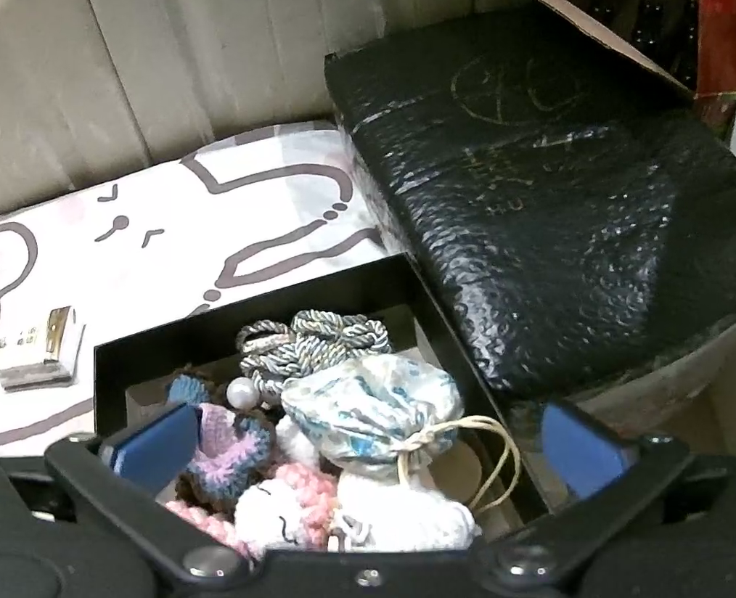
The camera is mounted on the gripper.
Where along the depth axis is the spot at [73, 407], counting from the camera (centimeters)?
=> 35 centimeters.
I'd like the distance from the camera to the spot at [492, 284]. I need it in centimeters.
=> 29 centimeters.
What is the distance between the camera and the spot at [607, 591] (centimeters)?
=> 5 centimeters.
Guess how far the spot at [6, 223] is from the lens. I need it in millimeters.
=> 478 millimeters.
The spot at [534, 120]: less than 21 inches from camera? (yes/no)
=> Yes.
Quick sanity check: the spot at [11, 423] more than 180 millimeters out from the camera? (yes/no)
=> Yes.
